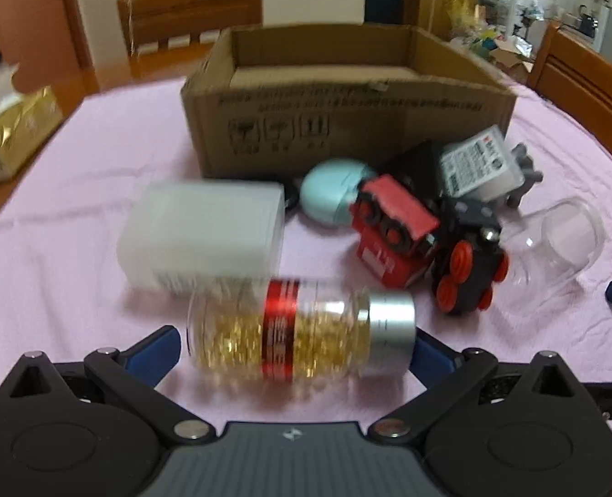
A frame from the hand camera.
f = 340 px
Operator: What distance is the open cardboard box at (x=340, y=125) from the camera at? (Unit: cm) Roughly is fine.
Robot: 23 cm
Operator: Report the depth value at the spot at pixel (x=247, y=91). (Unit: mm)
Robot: 200 mm
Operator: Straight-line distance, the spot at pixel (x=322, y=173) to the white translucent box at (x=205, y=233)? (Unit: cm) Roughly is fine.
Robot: 10 cm
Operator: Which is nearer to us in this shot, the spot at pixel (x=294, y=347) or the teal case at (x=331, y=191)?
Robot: the spot at pixel (x=294, y=347)
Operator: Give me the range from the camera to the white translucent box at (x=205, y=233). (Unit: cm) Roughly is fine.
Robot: 17 cm
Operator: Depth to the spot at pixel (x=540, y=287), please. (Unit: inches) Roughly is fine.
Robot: 7 in
